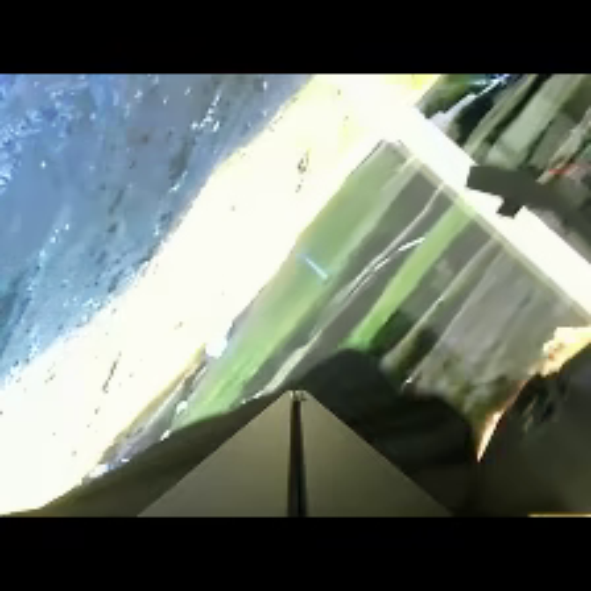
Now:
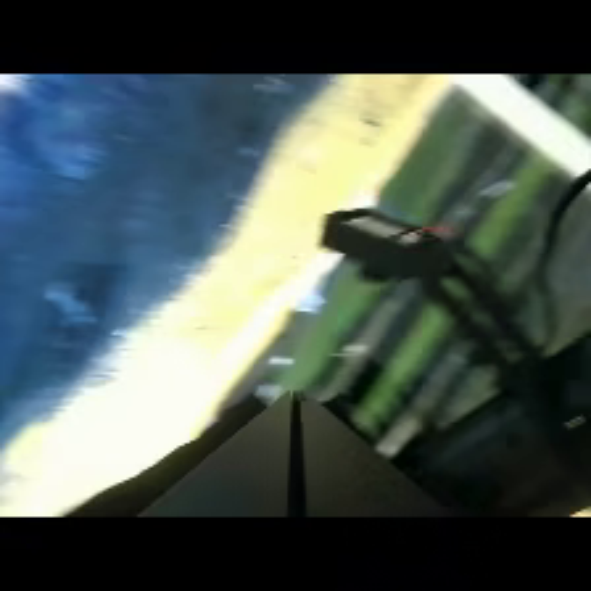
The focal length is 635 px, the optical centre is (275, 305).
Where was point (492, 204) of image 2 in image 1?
[397, 257]
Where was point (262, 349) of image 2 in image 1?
[150, 399]
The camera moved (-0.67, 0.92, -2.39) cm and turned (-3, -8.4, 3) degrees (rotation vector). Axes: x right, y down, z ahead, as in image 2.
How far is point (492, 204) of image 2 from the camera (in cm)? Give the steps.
Same point in image 1: (397, 257)
Lens distortion: small
Corrected for the turn = (397, 257) rotated by (3, 8.4, -3) degrees = (494, 212)
Parallax in y = 212 - 204 = 8 px, too small to triangulate
Depth ~ 40.3 cm
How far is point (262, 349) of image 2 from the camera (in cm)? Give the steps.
Same point in image 1: (150, 399)
Lens distortion: small
Corrected for the turn = (150, 399) rotated by (3, 8.4, -3) degrees = (249, 368)
Parallax in y = 368 - 349 = 19 px
Pixels from centre = 368 - 305 = 63 px
Depth = (focal length * move down - pixels from centre * move ahead) / parallax = (635 * 0.92 - 63 * (-2.39)) / 19 = (584.2 - (-150.57)) / 19 = 734.77 / 19 = 38.7 cm
